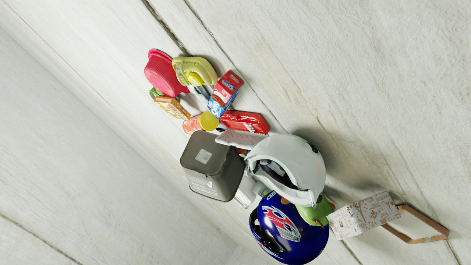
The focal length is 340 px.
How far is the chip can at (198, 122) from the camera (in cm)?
127.2
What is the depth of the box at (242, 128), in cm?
105.6
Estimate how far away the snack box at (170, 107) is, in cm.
121.8
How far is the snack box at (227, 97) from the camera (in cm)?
98.2
